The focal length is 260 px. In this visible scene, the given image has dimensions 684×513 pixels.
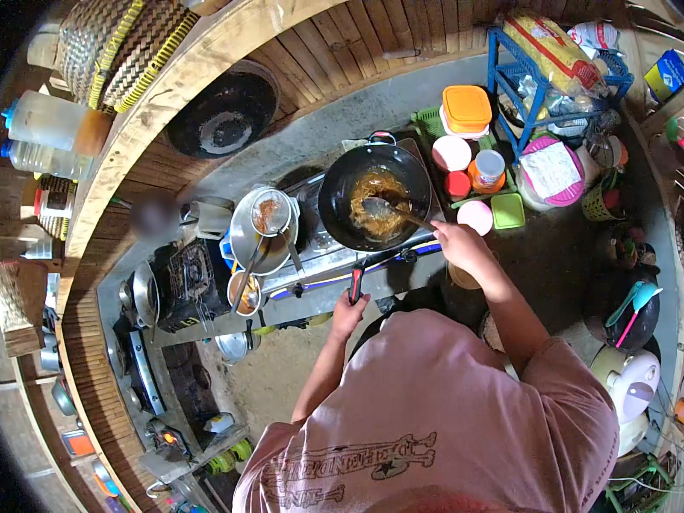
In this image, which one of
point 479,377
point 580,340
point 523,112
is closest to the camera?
point 479,377

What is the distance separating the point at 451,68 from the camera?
23.55 inches

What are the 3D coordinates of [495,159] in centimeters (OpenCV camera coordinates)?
(42.2, -27.9, 60.8)

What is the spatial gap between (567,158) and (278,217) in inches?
36.27

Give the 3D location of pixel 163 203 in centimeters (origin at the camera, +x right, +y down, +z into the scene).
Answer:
(-70.6, -21.3, 84.2)

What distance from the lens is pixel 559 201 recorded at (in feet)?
1.772

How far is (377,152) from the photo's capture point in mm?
743

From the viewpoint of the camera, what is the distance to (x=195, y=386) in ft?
7.243

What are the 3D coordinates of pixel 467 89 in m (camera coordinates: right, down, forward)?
(0.390, -0.552, 0.652)

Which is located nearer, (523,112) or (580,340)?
(523,112)

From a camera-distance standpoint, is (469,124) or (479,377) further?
(469,124)

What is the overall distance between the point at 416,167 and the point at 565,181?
456 mm

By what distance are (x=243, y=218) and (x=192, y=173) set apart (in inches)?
11.28

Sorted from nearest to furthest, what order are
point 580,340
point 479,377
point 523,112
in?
point 479,377
point 523,112
point 580,340

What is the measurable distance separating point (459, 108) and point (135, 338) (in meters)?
2.501

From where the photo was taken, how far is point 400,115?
2.780 feet

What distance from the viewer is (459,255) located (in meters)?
0.458

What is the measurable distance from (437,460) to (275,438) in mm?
308

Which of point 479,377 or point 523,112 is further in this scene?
point 523,112

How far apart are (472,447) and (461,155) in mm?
799

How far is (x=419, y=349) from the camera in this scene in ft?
1.298

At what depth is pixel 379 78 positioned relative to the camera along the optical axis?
0.637 meters

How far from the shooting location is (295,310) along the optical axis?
3.366 ft
